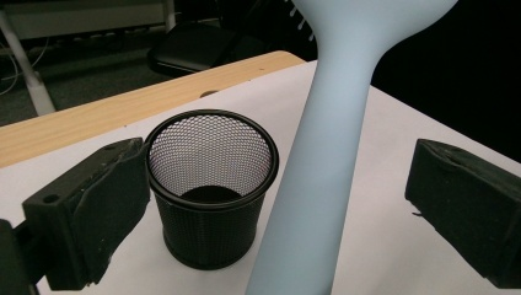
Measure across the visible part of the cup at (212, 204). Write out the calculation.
Real size ≈ 12.7 cm
Opposite edges: (212, 110), (212, 268)
Apparent size = 268 - 110 = 158 px
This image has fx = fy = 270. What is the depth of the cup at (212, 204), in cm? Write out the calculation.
Distance = focal length · real size / apparent size = 270 · 12.7 / 158 = 21.7 cm
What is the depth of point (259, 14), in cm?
77.4
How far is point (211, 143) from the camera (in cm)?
22.5
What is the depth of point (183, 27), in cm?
111.1
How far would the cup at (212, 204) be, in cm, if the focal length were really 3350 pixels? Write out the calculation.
Distance = focal length · real size / apparent size = 3350 · 12.7 / 158 = 269.3 cm
